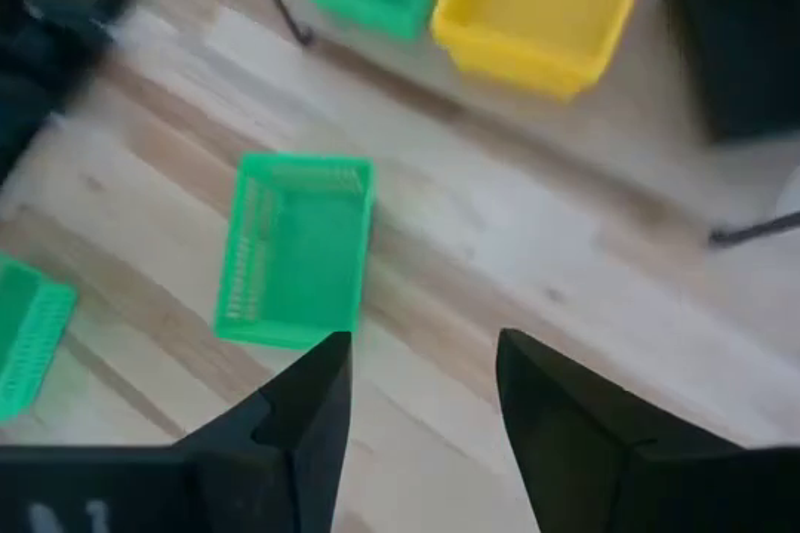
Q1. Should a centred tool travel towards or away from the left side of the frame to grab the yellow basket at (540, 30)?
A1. away from

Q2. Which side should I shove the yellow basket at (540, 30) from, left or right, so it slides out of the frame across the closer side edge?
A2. left

